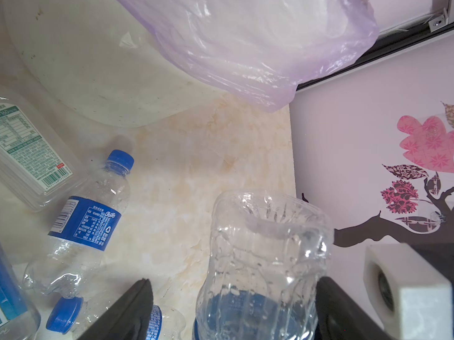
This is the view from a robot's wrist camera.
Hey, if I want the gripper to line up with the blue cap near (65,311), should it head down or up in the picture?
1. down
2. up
1. down
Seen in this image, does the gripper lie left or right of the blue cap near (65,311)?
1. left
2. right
2. right
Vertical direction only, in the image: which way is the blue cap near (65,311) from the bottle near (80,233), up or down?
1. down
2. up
1. down
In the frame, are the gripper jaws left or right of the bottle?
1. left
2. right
2. right
